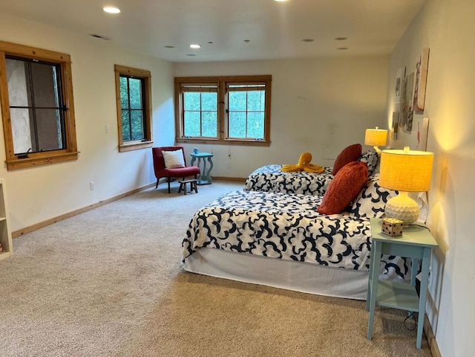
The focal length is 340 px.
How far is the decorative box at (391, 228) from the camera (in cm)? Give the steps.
Edge pixels: (381, 227), (403, 227)
True span ~ 13.5 cm
Span in pixels = 403 - 381 = 22 px
Distance = focal length * true span / span in pixels = 340 * 13.5 / 22 = 208.6 cm
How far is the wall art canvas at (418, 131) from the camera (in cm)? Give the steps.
Edge pixels: (419, 115), (416, 150)
True span ~ 27.7 cm
Span in pixels = sqrt((419 - 416)**2 + (150 - 115)**2) = 35 px
Distance = focal length * true span / span in pixels = 340 * 27.7 / 35 = 269.1 cm
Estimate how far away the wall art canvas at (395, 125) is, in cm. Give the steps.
Edge pixels: (395, 111), (394, 139)
True span ~ 36.5 cm
Span in pixels = sqrt((395 - 394)**2 + (139 - 111)**2) = 28 px
Distance = focal length * true span / span in pixels = 340 * 36.5 / 28 = 443.2 cm
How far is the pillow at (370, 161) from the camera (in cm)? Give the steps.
Edge pixels: (362, 152), (374, 170)
True span ~ 27.0 cm
Span in pixels = sqrt((374 - 362)**2 + (170 - 152)**2) = 22 px
Distance = focal length * true span / span in pixels = 340 * 27.0 / 22 = 417.3 cm
